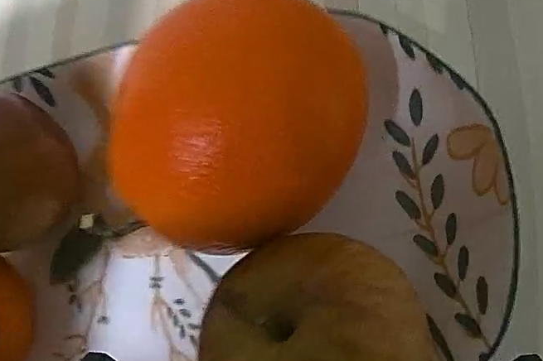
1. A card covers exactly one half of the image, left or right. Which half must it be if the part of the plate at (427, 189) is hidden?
right
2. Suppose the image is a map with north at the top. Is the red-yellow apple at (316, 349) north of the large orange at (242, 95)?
no
